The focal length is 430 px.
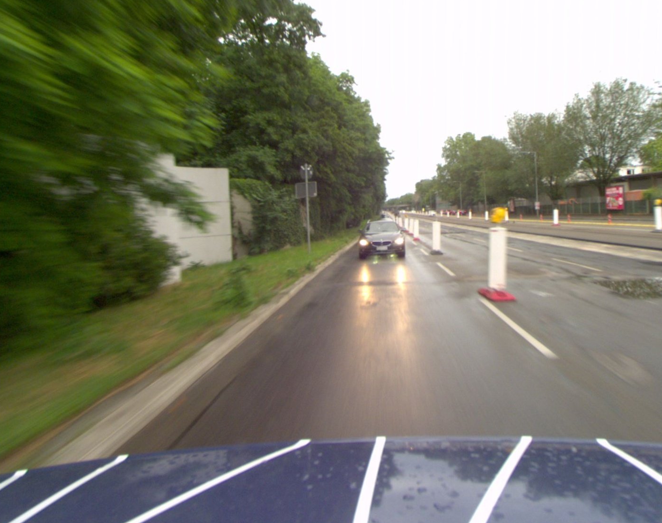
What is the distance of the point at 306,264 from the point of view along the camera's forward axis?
1408 cm

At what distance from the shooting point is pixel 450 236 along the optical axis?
2894 centimetres

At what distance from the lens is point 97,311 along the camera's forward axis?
10680 millimetres

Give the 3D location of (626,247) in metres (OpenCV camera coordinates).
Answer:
(11.28, -0.51, 15.15)

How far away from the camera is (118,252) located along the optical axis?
989 centimetres

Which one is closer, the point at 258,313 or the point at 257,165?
the point at 258,313

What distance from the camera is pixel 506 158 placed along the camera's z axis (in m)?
74.1

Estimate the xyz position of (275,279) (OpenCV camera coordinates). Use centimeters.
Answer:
(-137, 45, 1174)

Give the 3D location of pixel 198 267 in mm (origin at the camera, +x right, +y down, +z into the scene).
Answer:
(-5360, 198, 18889)

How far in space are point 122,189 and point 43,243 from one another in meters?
2.56

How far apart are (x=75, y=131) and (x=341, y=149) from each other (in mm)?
24116

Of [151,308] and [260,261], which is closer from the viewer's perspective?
[151,308]

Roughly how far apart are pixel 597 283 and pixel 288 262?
10.2 metres

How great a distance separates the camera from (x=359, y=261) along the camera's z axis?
1648 cm

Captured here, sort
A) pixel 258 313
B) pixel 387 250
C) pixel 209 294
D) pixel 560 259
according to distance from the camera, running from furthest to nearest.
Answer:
pixel 387 250 → pixel 560 259 → pixel 209 294 → pixel 258 313

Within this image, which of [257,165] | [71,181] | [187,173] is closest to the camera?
[71,181]

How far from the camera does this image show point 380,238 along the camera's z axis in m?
15.9

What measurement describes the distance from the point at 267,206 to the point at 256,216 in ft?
7.22

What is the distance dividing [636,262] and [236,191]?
53.4 ft

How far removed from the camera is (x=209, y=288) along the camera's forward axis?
11.6 meters

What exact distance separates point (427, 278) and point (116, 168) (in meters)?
7.88

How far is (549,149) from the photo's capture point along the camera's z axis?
5939 centimetres

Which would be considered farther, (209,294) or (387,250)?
(387,250)
